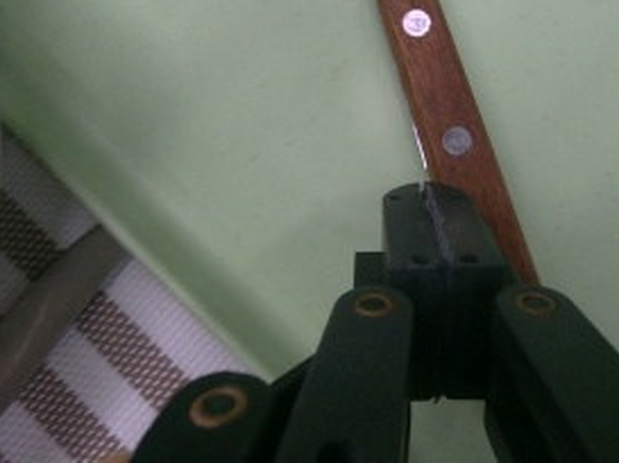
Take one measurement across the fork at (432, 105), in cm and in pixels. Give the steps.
Actual size ≈ 1.5 cm
Opposite edges: (412, 113), (469, 92)
Apparent size = √((469 - 412)² + (113 - 92)²) = 61 px
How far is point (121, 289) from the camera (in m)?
0.125
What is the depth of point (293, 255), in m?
0.127
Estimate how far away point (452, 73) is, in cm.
12.1
